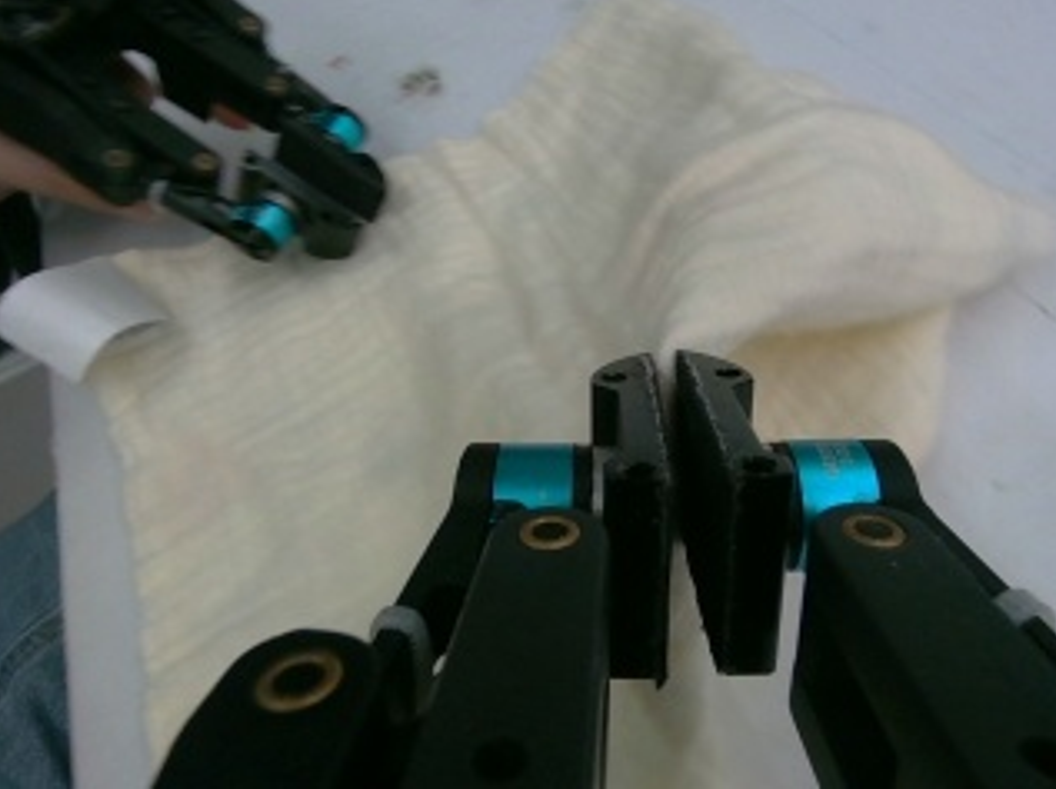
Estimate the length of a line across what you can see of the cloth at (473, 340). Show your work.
Real size ~ 24.5 cm
Edge pixels: (127, 479), (943, 152)
Apparent size = sqrt((943 - 127)**2 + (479 - 152)**2) = 879 px
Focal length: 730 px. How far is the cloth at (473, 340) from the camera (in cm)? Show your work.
Depth = focal length * real size / apparent size = 730 * 24.5 / 879 = 20.3 cm
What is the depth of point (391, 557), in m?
0.18
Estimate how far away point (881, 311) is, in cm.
17.0
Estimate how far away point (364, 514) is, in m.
0.19
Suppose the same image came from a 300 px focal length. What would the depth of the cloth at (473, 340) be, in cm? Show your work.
Depth = focal length * real size / apparent size = 300 * 24.5 / 879 = 8.4 cm
